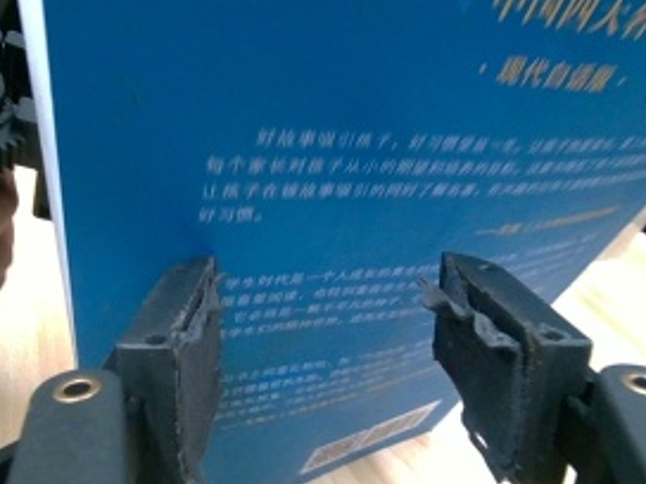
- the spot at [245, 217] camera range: 0.102 m
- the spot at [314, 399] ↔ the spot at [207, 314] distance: 0.108 m
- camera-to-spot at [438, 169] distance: 0.119 m
